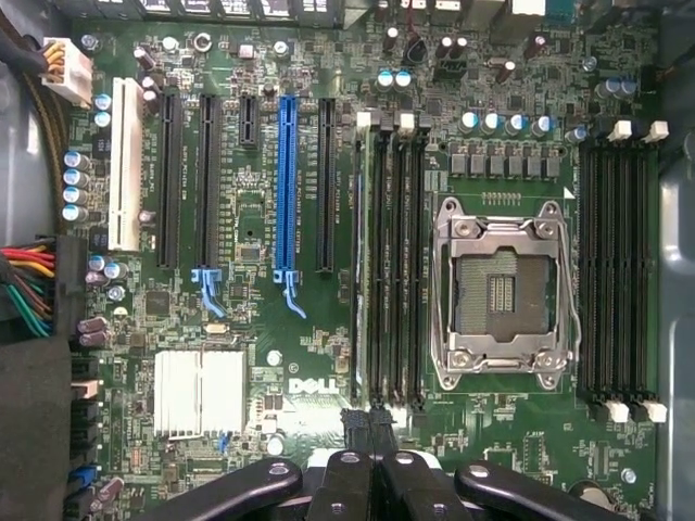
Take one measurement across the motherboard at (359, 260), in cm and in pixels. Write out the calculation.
Physical size ≈ 30.2 cm
Edge pixels: (90, 261), (655, 260)
Apparent size = √((655 − 90)² + (261 − 260)²) = 565 px
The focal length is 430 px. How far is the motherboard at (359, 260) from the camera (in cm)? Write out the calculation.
Distance from the camera = focal length × physical size / apparent size = 430 × 30.2 / 565 = 23.0 cm
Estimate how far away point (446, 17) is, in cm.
22.5
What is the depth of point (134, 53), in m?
0.213
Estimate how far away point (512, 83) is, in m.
0.235
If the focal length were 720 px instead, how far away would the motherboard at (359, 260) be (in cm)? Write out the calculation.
Distance from the camera = focal length × physical size / apparent size = 720 × 30.2 / 565 = 38.5 cm
